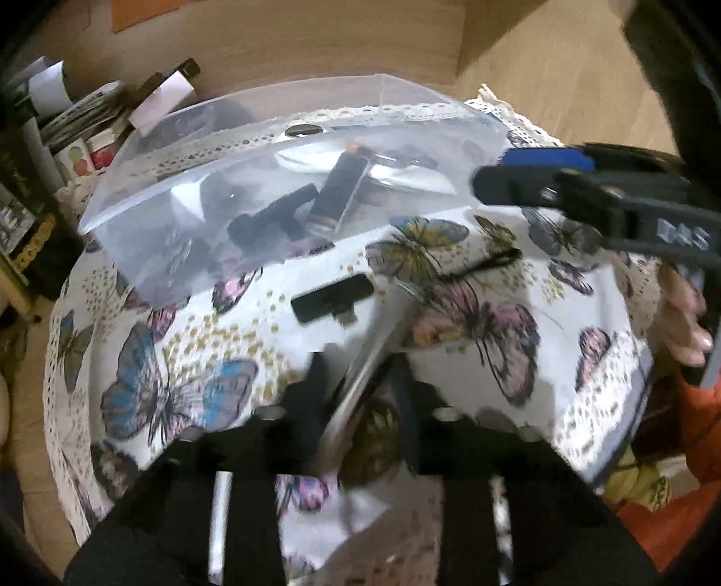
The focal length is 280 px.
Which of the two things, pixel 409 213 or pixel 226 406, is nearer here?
pixel 226 406

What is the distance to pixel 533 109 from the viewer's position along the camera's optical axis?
28.3 centimetres

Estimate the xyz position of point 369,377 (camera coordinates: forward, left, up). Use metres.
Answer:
(0.116, -0.004, -0.036)

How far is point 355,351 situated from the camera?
0.429 feet

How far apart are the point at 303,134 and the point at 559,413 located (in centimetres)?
25.3

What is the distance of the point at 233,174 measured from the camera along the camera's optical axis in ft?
0.333

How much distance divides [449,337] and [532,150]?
4.82 inches

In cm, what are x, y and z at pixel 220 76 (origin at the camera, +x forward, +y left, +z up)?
(23.2, 17.3, 26.7)

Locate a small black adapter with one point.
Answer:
(331, 298)

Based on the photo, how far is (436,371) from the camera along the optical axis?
0.127m

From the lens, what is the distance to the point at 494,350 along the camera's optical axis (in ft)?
0.440

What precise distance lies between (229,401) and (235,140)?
26.0cm

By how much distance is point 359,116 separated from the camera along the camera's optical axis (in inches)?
11.51

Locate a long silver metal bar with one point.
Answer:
[361,375]

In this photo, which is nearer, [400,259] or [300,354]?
[300,354]

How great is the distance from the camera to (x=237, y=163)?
0.323 ft

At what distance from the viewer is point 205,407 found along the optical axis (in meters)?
0.107

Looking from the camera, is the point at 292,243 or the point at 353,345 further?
the point at 292,243

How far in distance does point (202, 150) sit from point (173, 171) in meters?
0.037
